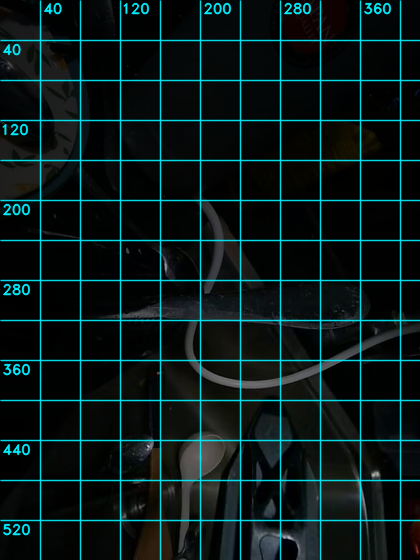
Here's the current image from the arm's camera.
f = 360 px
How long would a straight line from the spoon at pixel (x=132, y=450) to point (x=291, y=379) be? About 226 millimetres.
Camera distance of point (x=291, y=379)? 469 millimetres or so.
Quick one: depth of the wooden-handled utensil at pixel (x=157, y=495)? I'd say 466 millimetres.
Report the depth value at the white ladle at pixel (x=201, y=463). About 553 millimetres from the camera.
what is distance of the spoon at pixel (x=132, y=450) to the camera It's roughly 457 millimetres from the lens.
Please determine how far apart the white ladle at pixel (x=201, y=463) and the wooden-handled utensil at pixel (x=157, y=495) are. Just about 103 millimetres.
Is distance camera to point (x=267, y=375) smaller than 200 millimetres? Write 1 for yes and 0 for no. 0
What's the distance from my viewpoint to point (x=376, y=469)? About 565 millimetres from the camera.
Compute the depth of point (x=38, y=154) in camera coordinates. Roughly 186 millimetres.
